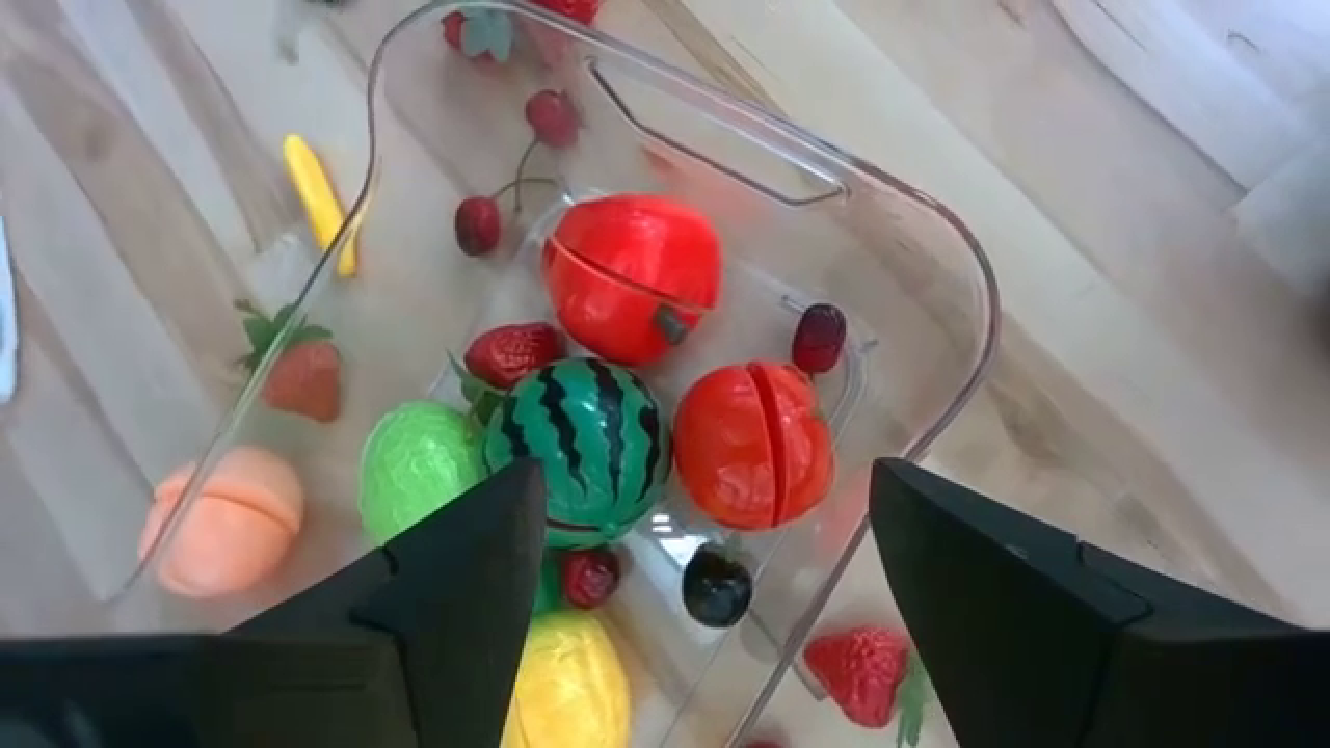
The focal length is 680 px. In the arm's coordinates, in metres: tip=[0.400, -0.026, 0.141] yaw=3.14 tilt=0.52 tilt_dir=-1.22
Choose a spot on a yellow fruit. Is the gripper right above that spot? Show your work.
Yellow fruit: pixel (566, 682)
Going straight down, the gripper lands at: (760, 475)
Offset right in the image ≈ -0.062 m
Offset up in the image ≈ -0.065 m
Image right, in the arm's axes = (cos(yaw), sin(yaw)) = (cos(3.14), sin(3.14)) = (-1.000, 0.002)
Image up, in the arm's axes = (-sin(yaw), cos(yaw)) = (-0.002, -1.000)
Move = offset right × image right + offset up × image up = -0.062 × (-1.000, 0.002) + (-0.065) × (-0.002, -1.000) = (0.062, 0.065) m
Goal = tip + move = (0.400, -0.026) + (0.062, 0.065) = (0.462, 0.039) m
Distance to move = √(0.062² + 0.065²) = 0.090 m
Lined up (within 0.02 m)? 0.090 ≥ 0.02, so no
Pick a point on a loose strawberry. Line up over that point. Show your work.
Loose strawberry: pixel (306, 379)
Going straight down, the gripper lands at: (760, 475)
Offset right in the image ≈ -0.176 m
Offset up in the image ≈ 0.035 m
Image right, in the arm's axes = (cos(yaw), sin(yaw)) = (cos(3.14), sin(3.14)) = (-1.000, 0.002)
Image up, in the arm's axes = (-sin(yaw), cos(yaw)) = (-0.002, -1.000)
Move = offset right × image right + offset up × image up = -0.176 × (-1.000, 0.002) + 0.035 × (-0.002, -1.000) = (0.176, -0.035) m
Goal = tip + move = (0.400, -0.026) + (0.176, -0.035) = (0.576, -0.061) m
Distance to move = √(0.176² + (-0.035)²) = 0.179 m
Lined up before moving (within 0.02 m)? 0.179 ≥ 0.02, so no
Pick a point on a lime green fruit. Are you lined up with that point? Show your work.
Lime green fruit: pixel (418, 468)
Going straight down, the gripper lands at: (760, 475)
Offset right in the image ≈ -0.111 m
Offset up in the image ≈ 0.001 m
Image right, in the arm's axes = (cos(yaw), sin(yaw)) = (cos(3.14), sin(3.14)) = (-1.000, 0.002)
Image up, in the arm's axes = (-sin(yaw), cos(yaw)) = (-0.002, -1.000)
Move = offset right × image right + offset up × image up = -0.111 × (-1.000, 0.002) + 0.001 × (-0.002, -1.000) = (0.111, -0.001) m
Goal = tip + move = (0.400, -0.026) + (0.111, -0.001) = (0.511, -0.027) m
Distance to move = √(0.111² + (-0.001)²) = 0.111 m
Lined up (within 0.02 m)? 0.111 ≥ 0.02, so no
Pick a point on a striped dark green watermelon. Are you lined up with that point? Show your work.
Striped dark green watermelon: pixel (587, 441)
Going straight down, the gripper lands at: (760, 475)
Offset right in the image ≈ -0.051 m
Offset up in the image ≈ 0.010 m
Image right, in the arm's axes = (cos(yaw), sin(yaw)) = (cos(3.14), sin(3.14)) = (-1.000, 0.002)
Image up, in the arm's axes = (-sin(yaw), cos(yaw)) = (-0.002, -1.000)
Move = offset right × image right + offset up × image up = -0.051 × (-1.000, 0.002) + 0.010 × (-0.002, -1.000) = (0.051, -0.010) m
Goal = tip + move = (0.400, -0.026) + (0.051, -0.010) = (0.451, -0.036) m
Distance to move = √(0.051² + (-0.010)²) = 0.052 m
Lined up (within 0.02 m)? 0.052 ≥ 0.02, so no
